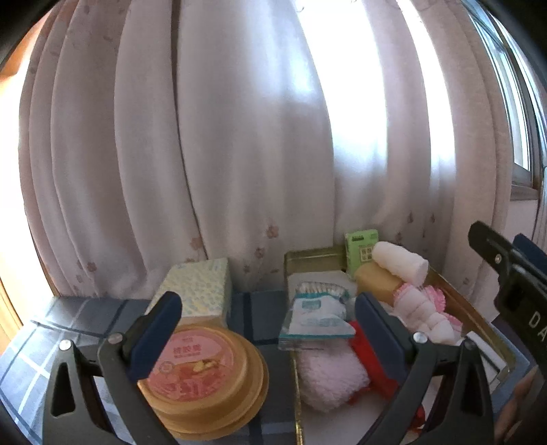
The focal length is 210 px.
Prompt: Find the tissue pack and give the pixel. Format: JSON
Response: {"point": [201, 291]}

Prompt: Please compute the straight-line distance between the point at x=176, y=365 and the green box @ x=361, y=252. Report lengths in m. Format: JSON
Response: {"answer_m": 0.267}

Prompt: Point to a blue checked cloth, then give the depth in m. Format: JSON
Response: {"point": [260, 314], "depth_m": 0.261}

Prompt: Seen from the camera, which is farther off, the point at x=160, y=175 or the point at x=169, y=364? Format: JSON
Response: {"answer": "point at x=160, y=175"}

Prompt: Find the distance between the point at x=365, y=399 and the camera. Report lengths in m. Format: JSON
Response: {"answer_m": 0.117}

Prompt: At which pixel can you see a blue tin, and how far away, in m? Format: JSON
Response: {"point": null, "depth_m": null}

Prompt: Measure the point at x=152, y=374 to the fluffy pink cloth @ x=328, y=380, straight line. Report lengths in m. Format: JSON
Response: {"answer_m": 0.131}

